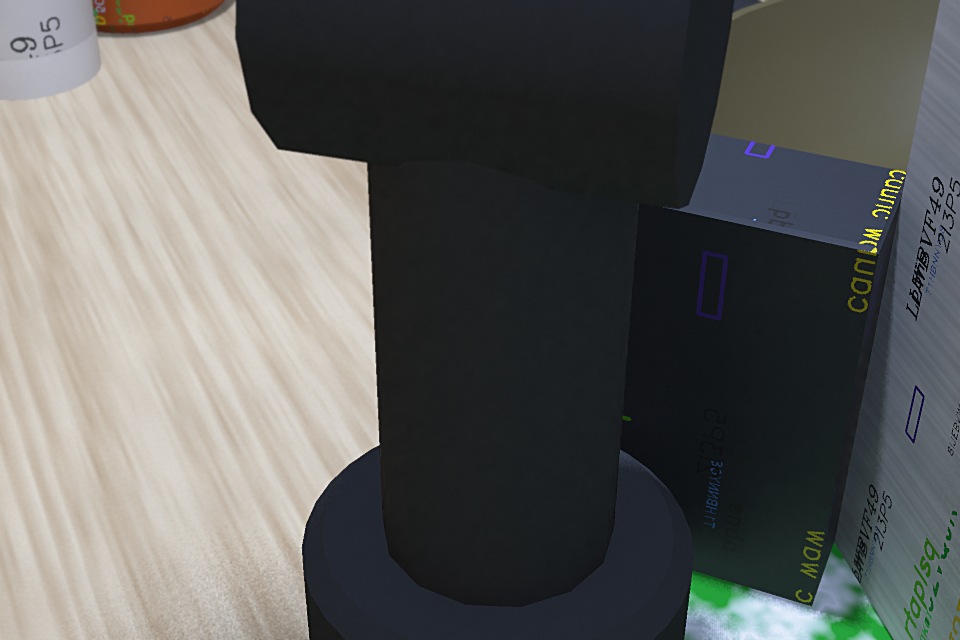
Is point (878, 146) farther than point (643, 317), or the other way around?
point (878, 146)

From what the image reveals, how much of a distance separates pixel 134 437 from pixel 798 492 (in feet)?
0.519

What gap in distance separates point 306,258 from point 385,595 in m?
0.177

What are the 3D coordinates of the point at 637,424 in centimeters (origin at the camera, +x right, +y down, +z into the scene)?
(3.2, 2.1, 29.2)

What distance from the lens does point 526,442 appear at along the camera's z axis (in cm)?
23.0

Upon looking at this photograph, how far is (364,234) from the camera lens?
0.424 meters

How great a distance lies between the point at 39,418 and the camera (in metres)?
0.353

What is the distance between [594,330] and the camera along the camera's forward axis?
0.736 feet

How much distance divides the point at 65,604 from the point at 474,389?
125mm

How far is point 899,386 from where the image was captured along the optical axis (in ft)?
0.902

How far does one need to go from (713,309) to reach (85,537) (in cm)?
14.7

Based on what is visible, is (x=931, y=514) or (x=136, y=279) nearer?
(x=931, y=514)

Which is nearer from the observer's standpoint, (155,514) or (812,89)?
(155,514)

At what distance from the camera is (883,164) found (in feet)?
1.480

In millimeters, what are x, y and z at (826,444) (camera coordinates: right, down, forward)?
(66, 24, 275)

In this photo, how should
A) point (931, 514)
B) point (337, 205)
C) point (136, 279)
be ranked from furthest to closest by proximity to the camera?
point (337, 205)
point (136, 279)
point (931, 514)

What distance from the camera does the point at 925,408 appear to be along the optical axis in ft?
0.872

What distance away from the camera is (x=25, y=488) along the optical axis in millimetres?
331

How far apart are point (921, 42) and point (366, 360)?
21.7 centimetres

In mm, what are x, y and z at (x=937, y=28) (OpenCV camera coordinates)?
(77, -49, 246)

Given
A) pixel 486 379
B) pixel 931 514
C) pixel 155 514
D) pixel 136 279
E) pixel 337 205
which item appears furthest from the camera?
pixel 337 205

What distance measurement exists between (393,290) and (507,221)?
0.026 m

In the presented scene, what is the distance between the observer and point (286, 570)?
0.310 m
